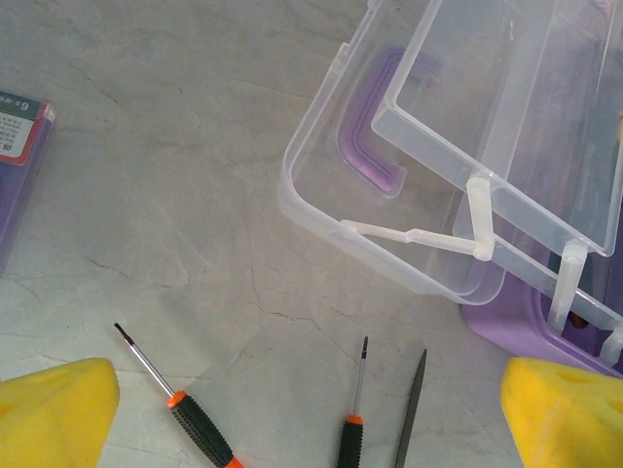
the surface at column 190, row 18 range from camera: 26.6 cm
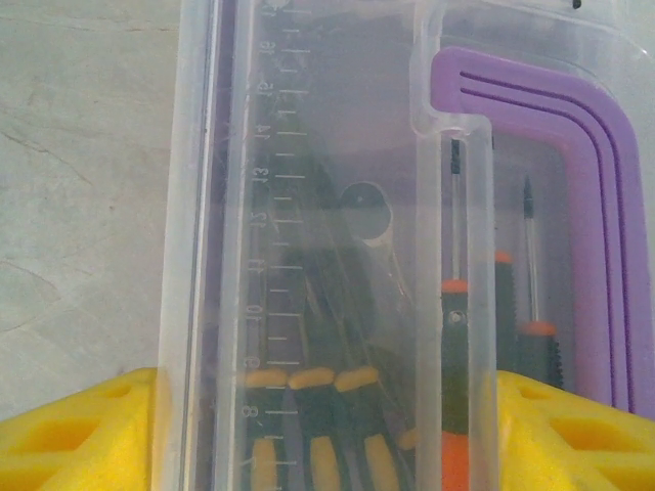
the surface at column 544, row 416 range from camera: 7.3 cm
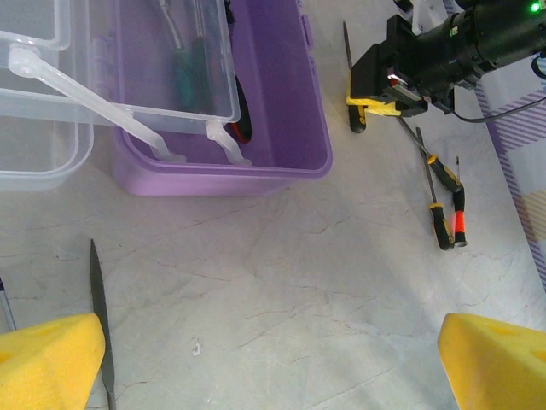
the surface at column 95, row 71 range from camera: 18.0 cm
